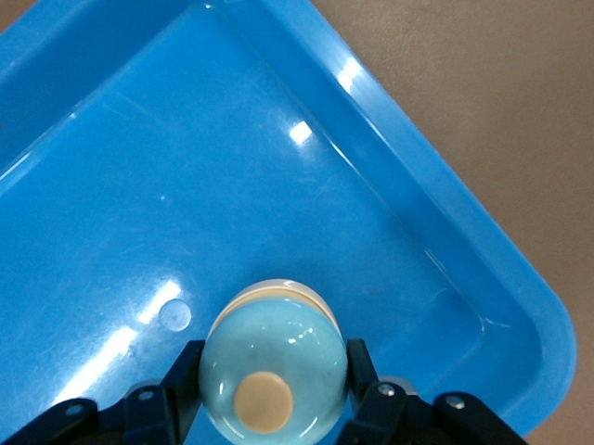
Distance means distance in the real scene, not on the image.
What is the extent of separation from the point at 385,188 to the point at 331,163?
0.03 metres

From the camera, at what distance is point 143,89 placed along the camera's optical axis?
0.569 ft

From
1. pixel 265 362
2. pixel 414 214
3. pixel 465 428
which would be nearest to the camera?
pixel 465 428

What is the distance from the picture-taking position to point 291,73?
6.48 inches

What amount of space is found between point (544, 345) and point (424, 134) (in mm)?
107

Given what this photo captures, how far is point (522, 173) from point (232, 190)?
144 millimetres

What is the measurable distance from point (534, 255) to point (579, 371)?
0.06 metres

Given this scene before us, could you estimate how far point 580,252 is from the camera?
17.8cm

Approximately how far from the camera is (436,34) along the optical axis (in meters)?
0.18

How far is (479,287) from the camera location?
16.1 cm

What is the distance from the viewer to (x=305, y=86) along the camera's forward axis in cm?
16.3

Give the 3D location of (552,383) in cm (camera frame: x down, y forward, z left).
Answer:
(6.6, 14.8, -10.5)

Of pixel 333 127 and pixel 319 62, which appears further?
pixel 333 127

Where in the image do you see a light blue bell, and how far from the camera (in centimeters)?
(275,366), 12.8 centimeters

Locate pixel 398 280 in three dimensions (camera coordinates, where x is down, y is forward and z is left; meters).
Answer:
(0.028, 0.176, -0.049)

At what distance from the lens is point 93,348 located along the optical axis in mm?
176

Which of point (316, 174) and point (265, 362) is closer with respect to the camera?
point (265, 362)

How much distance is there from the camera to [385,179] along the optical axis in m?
0.16
